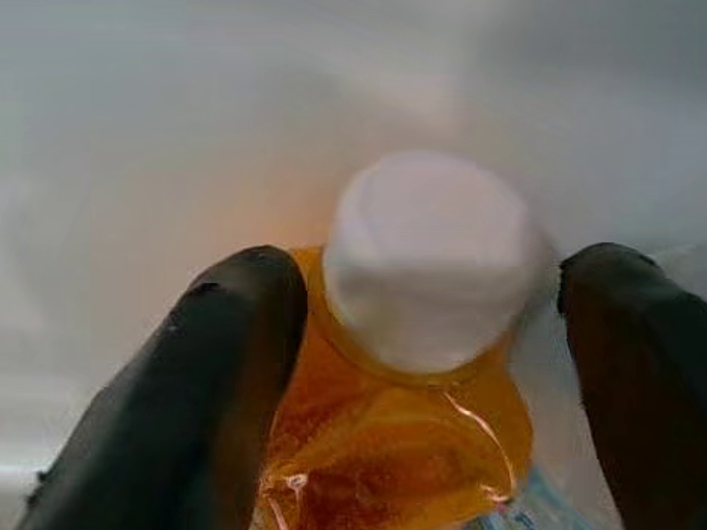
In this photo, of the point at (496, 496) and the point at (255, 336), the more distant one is the point at (496, 496).
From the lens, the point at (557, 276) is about 9.8 centimetres away.
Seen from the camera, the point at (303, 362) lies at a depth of 9.2 centimetres.
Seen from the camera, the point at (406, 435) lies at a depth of 9.3 centimetres.
